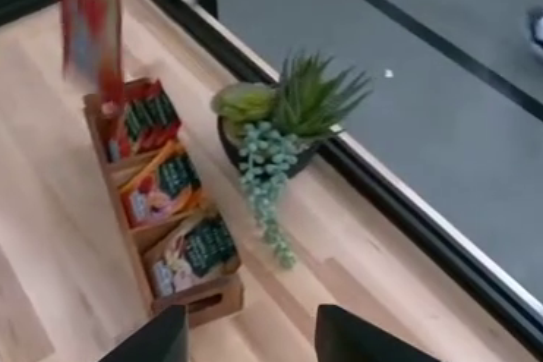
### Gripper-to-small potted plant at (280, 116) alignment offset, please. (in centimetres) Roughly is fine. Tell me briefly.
Move 4 cm right and 1 cm up.

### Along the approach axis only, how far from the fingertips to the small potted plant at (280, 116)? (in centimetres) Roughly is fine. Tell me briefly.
I'd say 32 cm.

